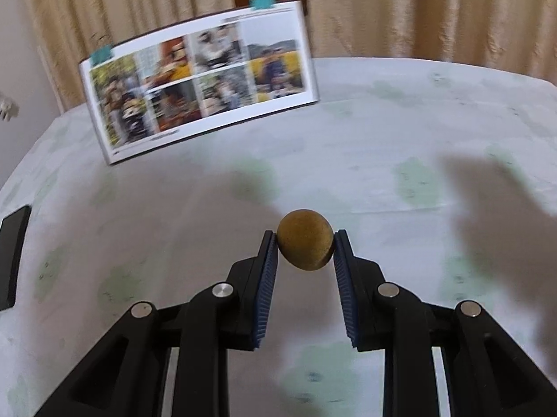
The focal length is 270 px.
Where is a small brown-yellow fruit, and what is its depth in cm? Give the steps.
Pixel: (304, 235)
Edges: (305, 209), (305, 270)
Size in pixels = 270 - 209 = 61 px
Real size ≈ 2.7 cm
Distance from the camera = focal length × real size / size in pixels = 270 × 2.7 / 61 = 12.0 cm
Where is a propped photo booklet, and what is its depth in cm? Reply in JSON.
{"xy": [173, 83], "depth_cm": 28.6}
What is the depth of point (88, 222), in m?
0.218
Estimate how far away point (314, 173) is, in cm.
25.6
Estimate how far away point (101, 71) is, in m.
0.245
